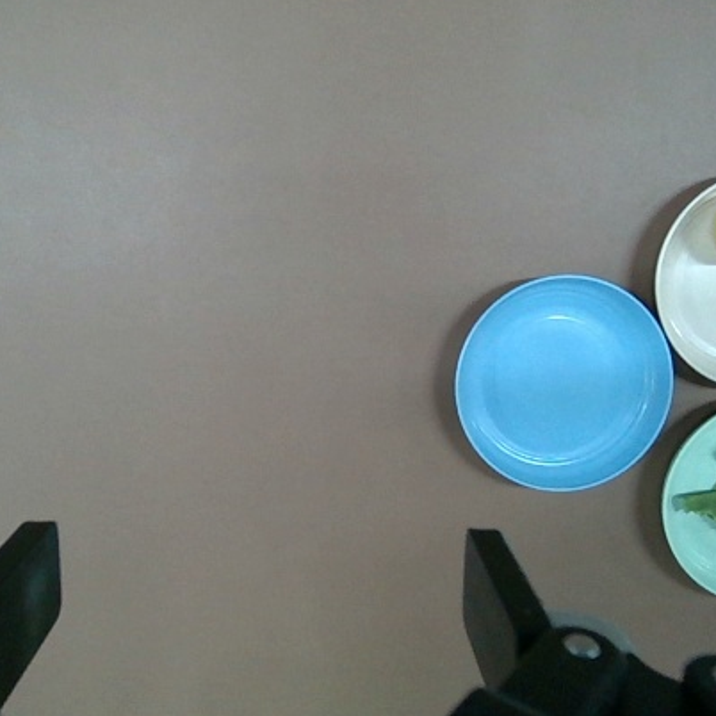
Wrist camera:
If we moved the blue plate seen at (563, 383) instead of the camera, which way sideways would it need to go to be horizontally centred in the photo?
=> left
The gripper's maximum opening is 40 centimetres. Is the blue plate seen at (563, 383) narrow enough to go between the fingers? True or false?
=> true
